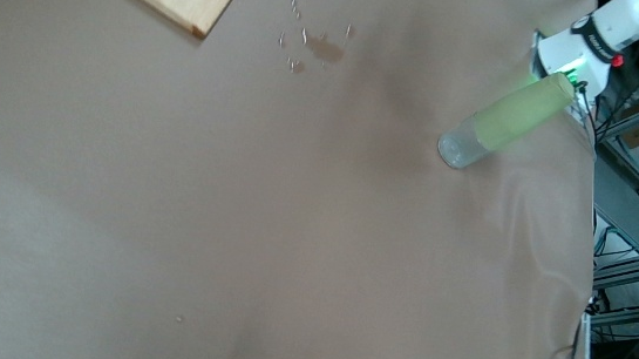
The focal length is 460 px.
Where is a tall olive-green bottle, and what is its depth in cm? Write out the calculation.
Pixel: (509, 122)
Endpoints: (439, 154), (572, 87)
Size in pixels = sqrt((572 - 439)**2 + (154 - 87)**2) = 149 px
Actual size ~ 23.4 cm
Depth = focal length * actual size / size in pixels = 460 * 23.4 / 149 = 72.2 cm
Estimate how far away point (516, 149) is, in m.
0.95
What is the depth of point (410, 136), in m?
0.78
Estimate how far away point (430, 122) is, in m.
0.82
